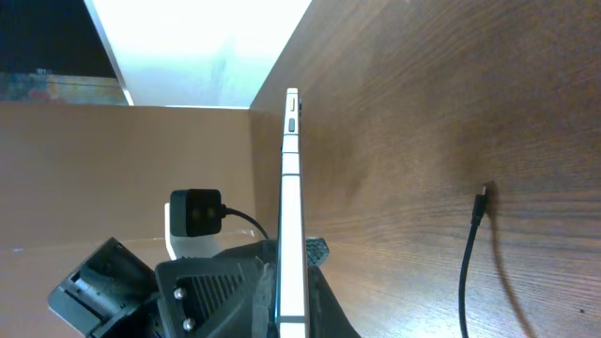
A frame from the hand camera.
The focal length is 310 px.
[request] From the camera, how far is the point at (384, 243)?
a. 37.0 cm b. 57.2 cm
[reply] a.
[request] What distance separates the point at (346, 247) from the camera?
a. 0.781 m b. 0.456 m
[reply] b.
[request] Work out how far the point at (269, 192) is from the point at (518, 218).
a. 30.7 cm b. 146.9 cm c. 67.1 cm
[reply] c.
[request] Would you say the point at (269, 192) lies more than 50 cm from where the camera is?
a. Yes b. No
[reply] a.
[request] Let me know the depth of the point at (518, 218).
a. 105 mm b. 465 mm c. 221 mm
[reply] c.
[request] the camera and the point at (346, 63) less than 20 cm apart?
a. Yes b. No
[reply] b.
